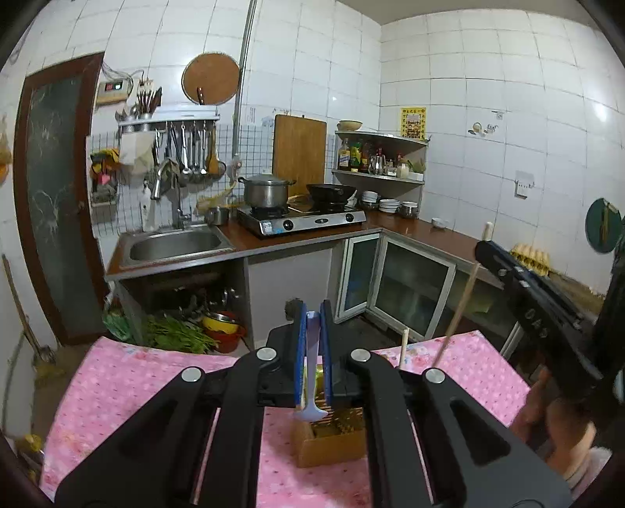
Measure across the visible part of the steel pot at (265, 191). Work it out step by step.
Real span ≈ 17.4 cm
Edge pixels: (266, 174), (266, 207)
Span in the image = 207 - 174 = 33 px
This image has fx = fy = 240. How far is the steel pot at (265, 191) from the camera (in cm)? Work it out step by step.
Distance = focal length × real span / span in the image = 240 × 17.4 / 33 = 126.5 cm
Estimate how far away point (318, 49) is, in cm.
138.8
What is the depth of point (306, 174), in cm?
170.4
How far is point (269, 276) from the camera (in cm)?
118.5
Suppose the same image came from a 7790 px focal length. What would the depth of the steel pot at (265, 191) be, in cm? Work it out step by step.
Distance = focal length × real span / span in the image = 7790 × 17.4 / 33 = 4107.5 cm
